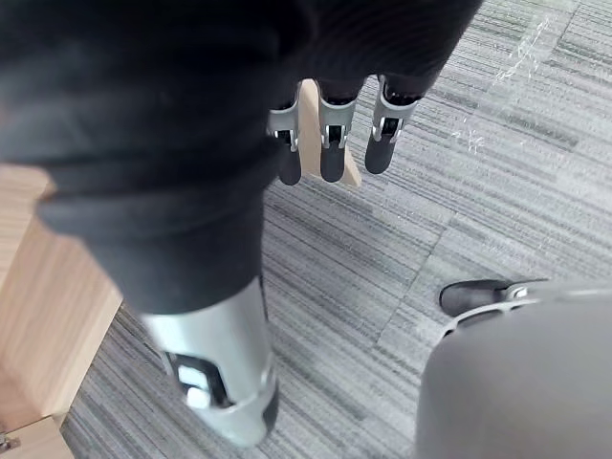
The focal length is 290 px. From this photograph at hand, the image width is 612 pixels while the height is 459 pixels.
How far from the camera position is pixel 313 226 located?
620 millimetres

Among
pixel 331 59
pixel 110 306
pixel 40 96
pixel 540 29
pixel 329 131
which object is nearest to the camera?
pixel 40 96

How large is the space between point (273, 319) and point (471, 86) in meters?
0.599

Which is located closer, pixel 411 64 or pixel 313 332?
pixel 411 64

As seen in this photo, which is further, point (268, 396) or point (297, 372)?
point (297, 372)

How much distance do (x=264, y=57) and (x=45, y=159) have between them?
0.116 ft

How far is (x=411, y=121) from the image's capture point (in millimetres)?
563

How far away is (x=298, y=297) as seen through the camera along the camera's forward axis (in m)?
0.620

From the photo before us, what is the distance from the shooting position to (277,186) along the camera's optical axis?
25.81 inches

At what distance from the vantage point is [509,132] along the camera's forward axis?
505mm

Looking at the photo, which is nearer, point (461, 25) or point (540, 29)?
point (461, 25)

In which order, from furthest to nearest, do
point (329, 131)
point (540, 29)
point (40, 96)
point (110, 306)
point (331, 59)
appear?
1. point (110, 306)
2. point (540, 29)
3. point (329, 131)
4. point (331, 59)
5. point (40, 96)

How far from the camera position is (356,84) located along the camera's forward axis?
0.388 ft

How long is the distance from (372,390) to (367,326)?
12.0cm

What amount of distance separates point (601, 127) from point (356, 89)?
58.7cm

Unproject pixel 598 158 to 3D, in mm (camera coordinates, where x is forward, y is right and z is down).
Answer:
(459, 484, -132)

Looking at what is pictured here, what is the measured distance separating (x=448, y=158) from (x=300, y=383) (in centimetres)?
53.1

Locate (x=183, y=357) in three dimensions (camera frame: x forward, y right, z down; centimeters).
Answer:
(6.2, -2.4, 2.5)

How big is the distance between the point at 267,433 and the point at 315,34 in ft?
0.340

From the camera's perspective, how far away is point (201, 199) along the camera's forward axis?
43mm

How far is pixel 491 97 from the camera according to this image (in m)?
0.519

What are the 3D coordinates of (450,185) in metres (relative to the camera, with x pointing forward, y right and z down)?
(0.532, 0.281, -0.102)

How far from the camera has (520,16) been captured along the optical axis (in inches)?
19.88
